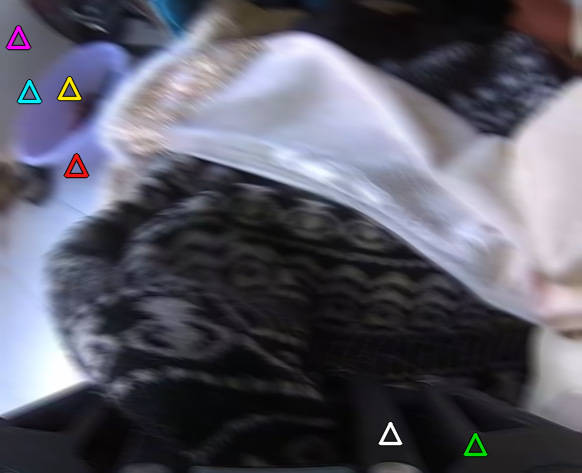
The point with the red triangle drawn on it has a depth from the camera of 46.9 inches.
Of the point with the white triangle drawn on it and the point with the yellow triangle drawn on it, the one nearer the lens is the point with the white triangle drawn on it.
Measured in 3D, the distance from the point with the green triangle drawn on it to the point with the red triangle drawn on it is 53.3 inches.
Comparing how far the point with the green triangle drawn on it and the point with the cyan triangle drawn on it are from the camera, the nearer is the point with the green triangle drawn on it.
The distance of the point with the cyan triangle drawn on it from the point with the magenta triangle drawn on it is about 8.8 inches.
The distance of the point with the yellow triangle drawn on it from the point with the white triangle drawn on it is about 57.5 inches.
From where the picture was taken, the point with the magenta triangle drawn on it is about 47.4 inches away.
